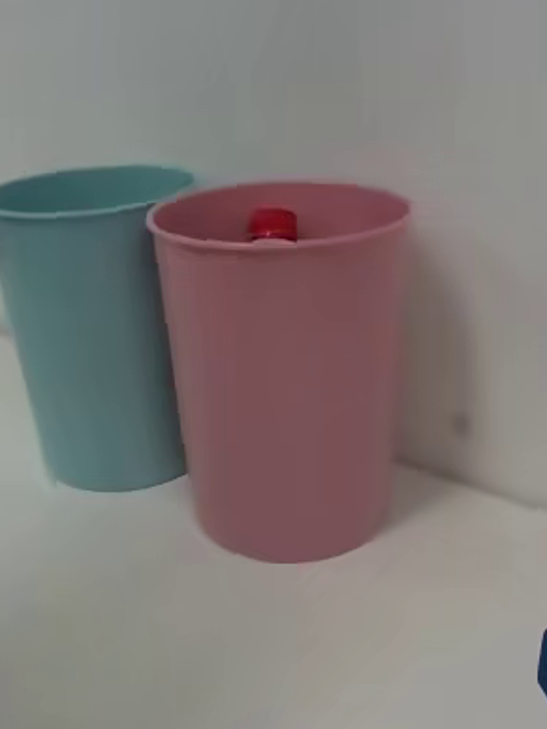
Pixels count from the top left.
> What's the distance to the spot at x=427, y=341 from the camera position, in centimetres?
The depth is 54.7 centimetres.
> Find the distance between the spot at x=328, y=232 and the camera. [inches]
The spot at x=328, y=232 sits about 21.0 inches away.
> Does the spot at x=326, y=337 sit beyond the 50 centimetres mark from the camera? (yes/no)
no
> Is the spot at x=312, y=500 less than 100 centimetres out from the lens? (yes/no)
yes
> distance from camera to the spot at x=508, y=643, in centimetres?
Close to 41.5 centimetres.
